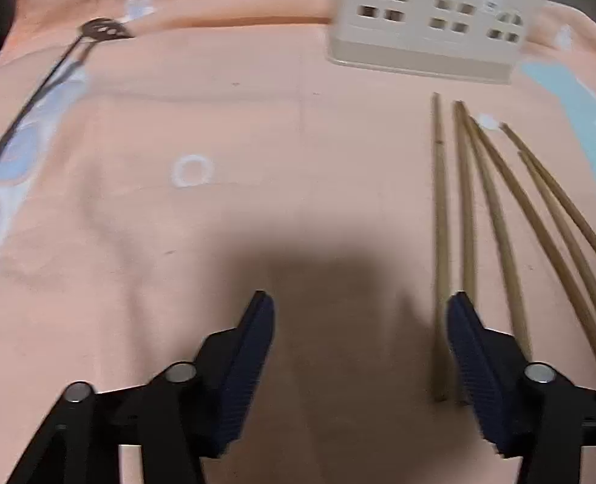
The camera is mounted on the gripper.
Question: How far back from the lens is pixel (453, 14)? Reply in plain English.
Answer: The range from the camera to pixel (453, 14) is 25.1 centimetres.

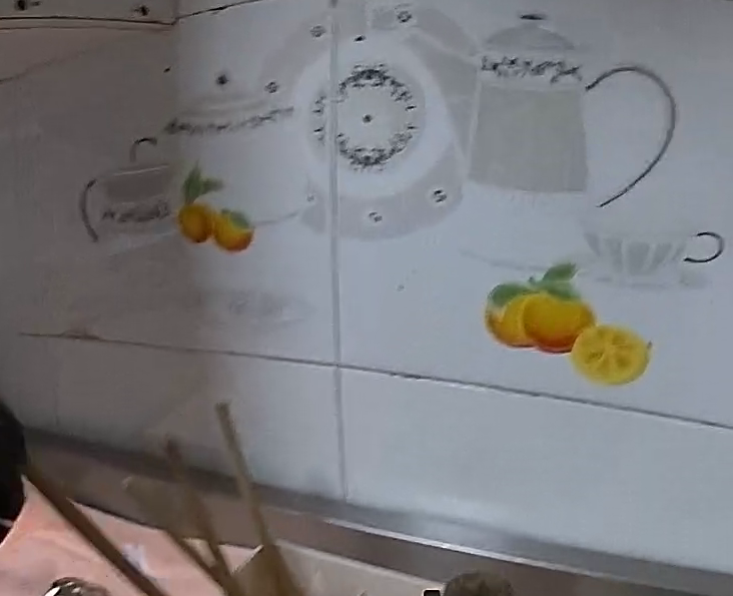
Question: How far back from the lens is pixel (627, 125)? Reply in plain English.
Answer: The range from the camera to pixel (627, 125) is 30.5 centimetres.

